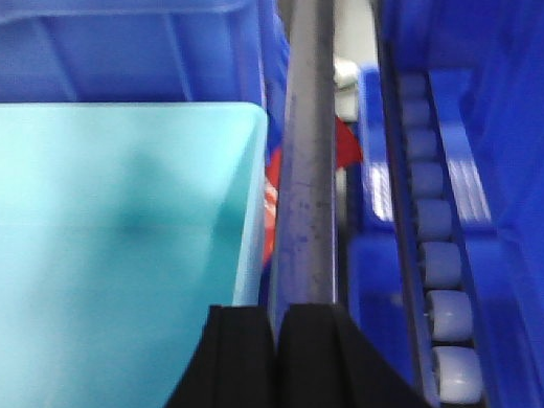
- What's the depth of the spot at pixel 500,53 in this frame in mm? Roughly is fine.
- 332 millimeters.
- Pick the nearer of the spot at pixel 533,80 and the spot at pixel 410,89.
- The spot at pixel 533,80.
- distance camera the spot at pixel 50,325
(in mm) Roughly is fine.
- 307 millimeters.
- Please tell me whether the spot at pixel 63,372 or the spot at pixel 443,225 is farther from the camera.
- The spot at pixel 443,225.
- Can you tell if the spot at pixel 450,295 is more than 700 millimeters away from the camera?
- No.
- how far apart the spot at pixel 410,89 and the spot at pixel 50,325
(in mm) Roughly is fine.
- 329 millimeters.
